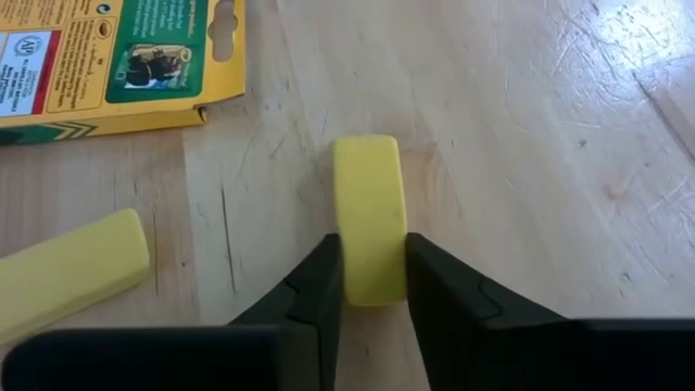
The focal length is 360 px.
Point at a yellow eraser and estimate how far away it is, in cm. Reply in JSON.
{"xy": [76, 269], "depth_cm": 10.0}
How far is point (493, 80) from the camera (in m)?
0.141
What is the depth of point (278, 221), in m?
0.118
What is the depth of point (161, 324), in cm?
10.6
